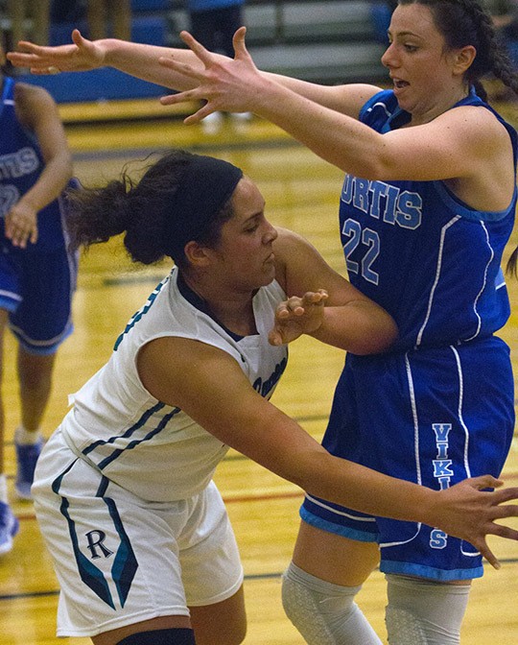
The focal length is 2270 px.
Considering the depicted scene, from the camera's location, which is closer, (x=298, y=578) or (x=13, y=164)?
(x=298, y=578)

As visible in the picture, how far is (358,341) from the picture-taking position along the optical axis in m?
4.66

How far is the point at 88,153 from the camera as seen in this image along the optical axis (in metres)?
19.2

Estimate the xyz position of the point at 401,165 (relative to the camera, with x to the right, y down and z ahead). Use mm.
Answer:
(267, -294, 4258)

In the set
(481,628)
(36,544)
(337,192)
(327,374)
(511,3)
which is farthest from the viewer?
(511,3)

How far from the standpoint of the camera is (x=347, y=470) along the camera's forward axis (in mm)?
4320

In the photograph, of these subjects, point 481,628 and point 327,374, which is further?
point 327,374

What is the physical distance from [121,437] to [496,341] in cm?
83

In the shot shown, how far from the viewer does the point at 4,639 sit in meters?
6.70

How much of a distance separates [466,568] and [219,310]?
75 cm

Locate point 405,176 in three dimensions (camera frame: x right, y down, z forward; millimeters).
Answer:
(278, -278, 4312)

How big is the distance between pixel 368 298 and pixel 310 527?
72cm

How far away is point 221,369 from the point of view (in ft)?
14.7

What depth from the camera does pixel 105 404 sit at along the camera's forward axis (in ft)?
16.3

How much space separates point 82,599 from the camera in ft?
15.8

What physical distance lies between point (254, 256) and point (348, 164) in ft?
1.39

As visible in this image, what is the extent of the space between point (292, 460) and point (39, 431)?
4.42 meters

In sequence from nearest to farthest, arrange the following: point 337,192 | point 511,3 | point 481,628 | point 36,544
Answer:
1. point 481,628
2. point 36,544
3. point 337,192
4. point 511,3

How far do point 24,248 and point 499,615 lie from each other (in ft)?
7.98

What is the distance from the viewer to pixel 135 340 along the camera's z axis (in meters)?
4.73

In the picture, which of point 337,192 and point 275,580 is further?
point 337,192

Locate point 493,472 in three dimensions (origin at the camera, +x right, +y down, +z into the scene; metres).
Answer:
(0.49, 0.32, 4.77)

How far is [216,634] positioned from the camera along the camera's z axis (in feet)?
18.1
